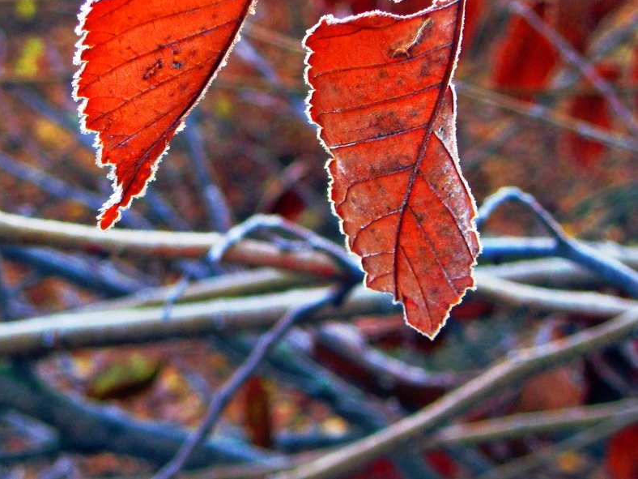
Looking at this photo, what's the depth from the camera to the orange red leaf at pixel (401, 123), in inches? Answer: Its depth is about 10 inches.
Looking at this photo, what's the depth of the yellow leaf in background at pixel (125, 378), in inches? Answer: Its depth is about 21 inches.
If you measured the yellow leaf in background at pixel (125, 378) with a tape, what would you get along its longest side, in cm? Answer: Estimated 4 centimetres.
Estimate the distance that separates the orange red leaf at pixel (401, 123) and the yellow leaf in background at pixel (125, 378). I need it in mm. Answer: approx 324 millimetres
